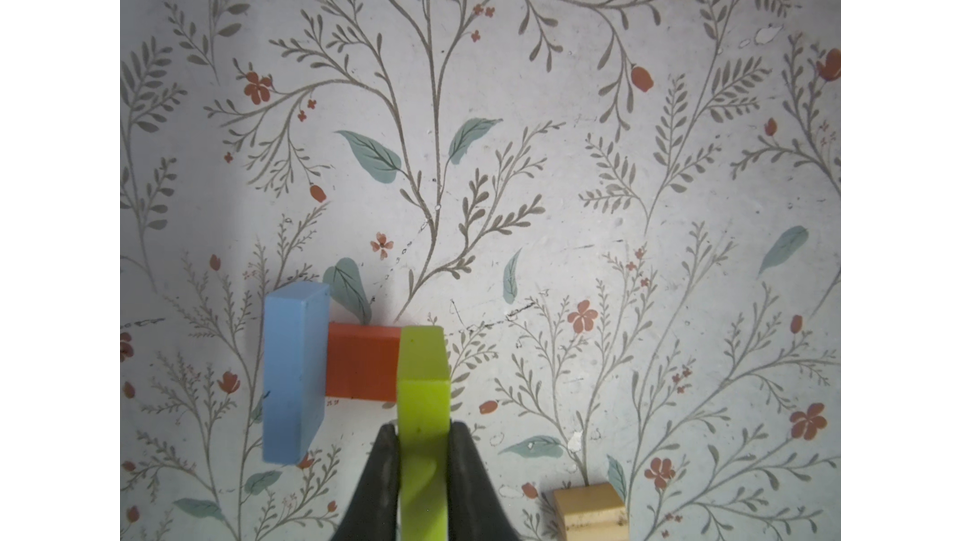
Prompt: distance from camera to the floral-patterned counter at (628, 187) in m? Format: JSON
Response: {"result_m": 0.153}

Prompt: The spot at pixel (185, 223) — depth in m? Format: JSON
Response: {"result_m": 0.124}

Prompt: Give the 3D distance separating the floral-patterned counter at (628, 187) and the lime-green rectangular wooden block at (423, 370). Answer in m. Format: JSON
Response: {"result_m": 0.124}

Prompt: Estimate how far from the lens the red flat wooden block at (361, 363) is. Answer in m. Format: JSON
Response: {"result_m": 0.131}

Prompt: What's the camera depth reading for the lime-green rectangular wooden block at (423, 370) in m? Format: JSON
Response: {"result_m": 0.084}

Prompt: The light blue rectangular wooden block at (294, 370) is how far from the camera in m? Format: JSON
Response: {"result_m": 0.100}

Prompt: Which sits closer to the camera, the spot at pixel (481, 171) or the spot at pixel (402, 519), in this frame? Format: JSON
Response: {"result": "spot at pixel (402, 519)"}

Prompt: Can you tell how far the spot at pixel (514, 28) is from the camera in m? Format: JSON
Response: {"result_m": 0.136}

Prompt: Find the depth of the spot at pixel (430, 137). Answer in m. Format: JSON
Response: {"result_m": 0.137}

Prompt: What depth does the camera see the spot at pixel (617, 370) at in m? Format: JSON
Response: {"result_m": 0.165}

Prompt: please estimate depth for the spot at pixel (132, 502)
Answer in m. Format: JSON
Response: {"result_m": 0.138}

